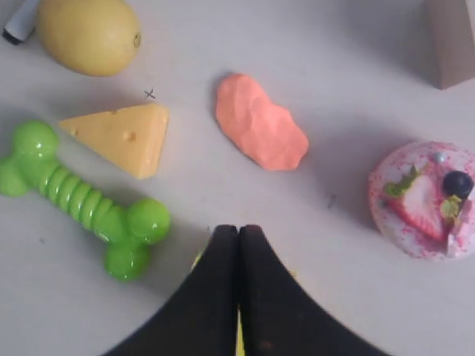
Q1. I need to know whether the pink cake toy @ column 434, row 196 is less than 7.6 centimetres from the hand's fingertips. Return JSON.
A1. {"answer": false}

